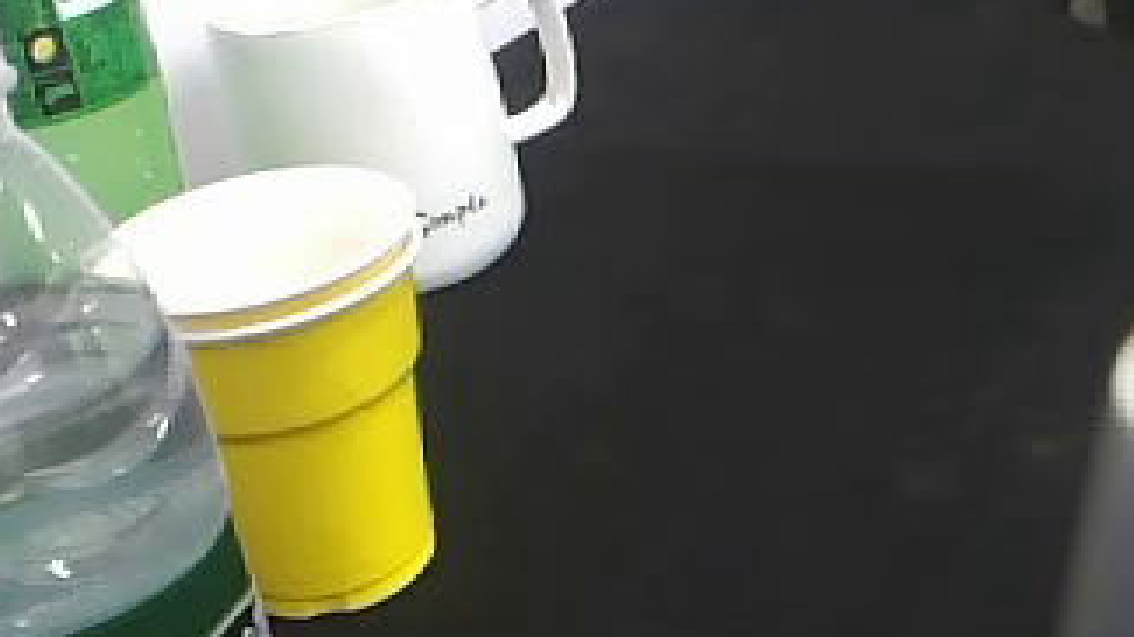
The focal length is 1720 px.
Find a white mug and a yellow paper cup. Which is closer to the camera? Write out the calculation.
White mug: at (351, 61), depth ~ 51.8 cm
Yellow paper cup: at (229, 281), depth ~ 37.8 cm
Compare the depths: 37.8 < 51.8
Answer: yellow paper cup
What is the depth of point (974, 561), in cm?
36.4
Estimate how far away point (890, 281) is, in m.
0.484
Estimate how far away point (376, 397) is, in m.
0.371
